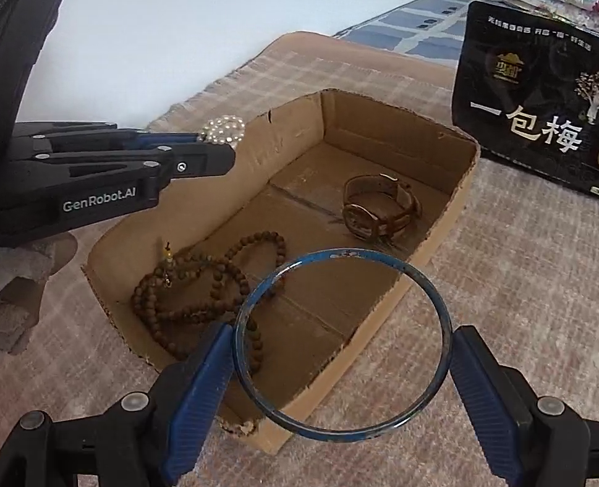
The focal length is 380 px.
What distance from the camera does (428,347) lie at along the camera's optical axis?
22.6 cm

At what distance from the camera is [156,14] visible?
39.2 centimetres

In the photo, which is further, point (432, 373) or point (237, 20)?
point (237, 20)

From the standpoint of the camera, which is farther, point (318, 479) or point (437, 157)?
point (437, 157)

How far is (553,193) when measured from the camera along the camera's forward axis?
295mm

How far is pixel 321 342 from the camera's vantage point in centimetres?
23.5

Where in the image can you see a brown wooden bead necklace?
(206,286)

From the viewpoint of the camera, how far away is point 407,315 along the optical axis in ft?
0.801

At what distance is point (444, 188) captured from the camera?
11.96 inches

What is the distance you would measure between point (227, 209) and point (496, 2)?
1.002m

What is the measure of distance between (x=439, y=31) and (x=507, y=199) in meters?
0.524

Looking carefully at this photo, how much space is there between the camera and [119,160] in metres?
0.150

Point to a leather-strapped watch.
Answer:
[380, 209]

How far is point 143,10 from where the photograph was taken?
0.375 m

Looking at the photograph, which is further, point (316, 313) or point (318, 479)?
point (316, 313)

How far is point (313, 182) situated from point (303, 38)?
359 millimetres

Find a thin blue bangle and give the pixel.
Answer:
(343,434)

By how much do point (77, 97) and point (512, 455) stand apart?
483mm

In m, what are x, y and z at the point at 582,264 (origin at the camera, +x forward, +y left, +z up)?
(0.241, -0.223, -0.019)

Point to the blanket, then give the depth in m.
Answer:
(583, 354), 0.197 m

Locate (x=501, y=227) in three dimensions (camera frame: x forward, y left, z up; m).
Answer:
(0.280, -0.165, 0.012)
